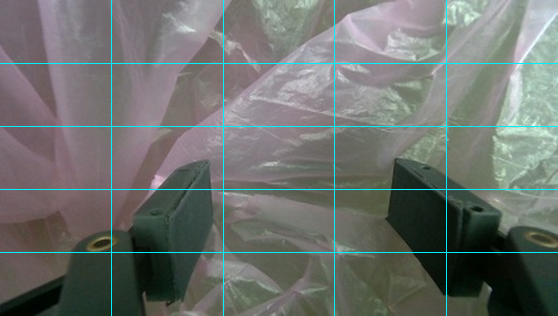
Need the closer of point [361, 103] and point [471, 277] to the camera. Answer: point [471, 277]
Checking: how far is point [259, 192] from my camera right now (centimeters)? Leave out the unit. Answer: 11.4
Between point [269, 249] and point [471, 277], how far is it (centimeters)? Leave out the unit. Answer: 6.9
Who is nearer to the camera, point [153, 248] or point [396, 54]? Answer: point [153, 248]
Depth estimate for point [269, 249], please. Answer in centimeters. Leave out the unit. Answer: 11.5
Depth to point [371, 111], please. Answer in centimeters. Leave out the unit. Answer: 9.9
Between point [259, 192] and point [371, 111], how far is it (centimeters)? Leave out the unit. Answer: 5.2
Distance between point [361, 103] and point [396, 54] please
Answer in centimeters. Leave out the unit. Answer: 2.1
